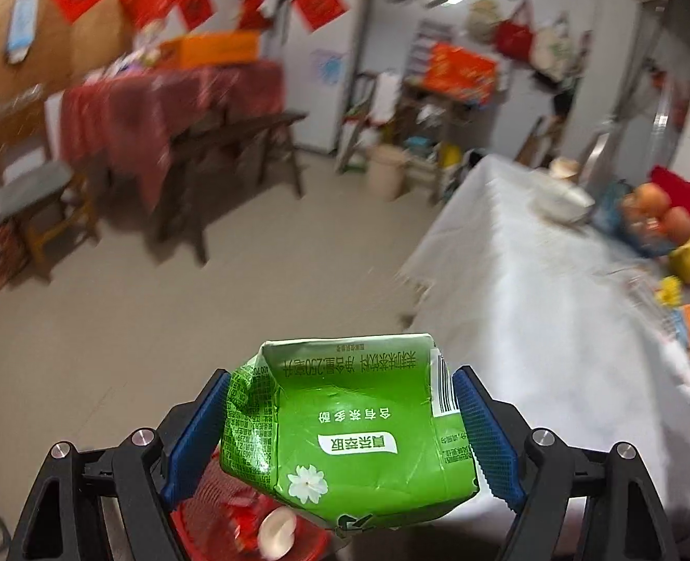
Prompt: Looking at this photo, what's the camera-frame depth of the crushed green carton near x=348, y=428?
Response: Close to 0.09m.

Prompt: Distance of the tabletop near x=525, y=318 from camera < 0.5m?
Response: Yes

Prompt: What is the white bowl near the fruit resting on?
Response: the table with the white cloth

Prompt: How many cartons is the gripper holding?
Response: one carton

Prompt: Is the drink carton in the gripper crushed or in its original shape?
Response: The carton looks crushed and dented.

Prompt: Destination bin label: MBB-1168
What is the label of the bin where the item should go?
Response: The item should go to the bin labelled MBB-1168.

